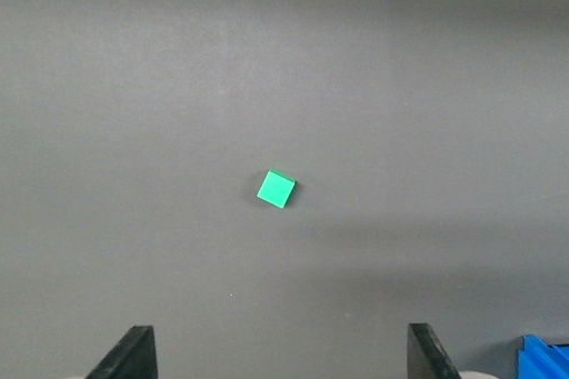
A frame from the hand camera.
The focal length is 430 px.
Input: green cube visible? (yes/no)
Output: yes
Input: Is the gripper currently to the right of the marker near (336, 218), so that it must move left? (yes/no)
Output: not in frame
